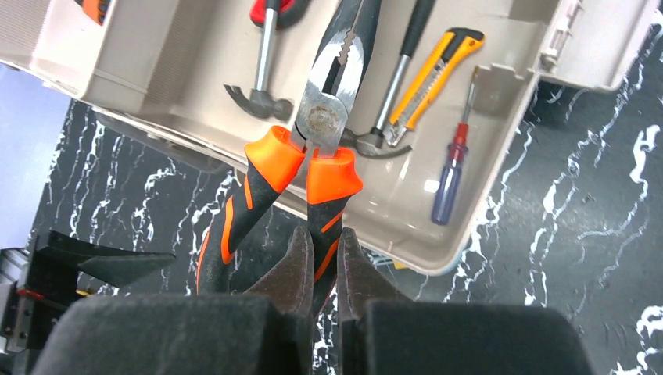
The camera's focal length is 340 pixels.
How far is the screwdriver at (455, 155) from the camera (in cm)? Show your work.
True size ≈ 14.6 cm
Endpoints: (438, 223), (473, 88)
Size in pixels = √((473 - 438)² + (223 - 88)²) = 139 px
Distance = focal length × true size / size in pixels = 340 × 14.6 / 139 = 35.7 cm
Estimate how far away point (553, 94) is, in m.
0.330
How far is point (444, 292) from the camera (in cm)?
34.9
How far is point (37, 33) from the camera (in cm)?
32.0
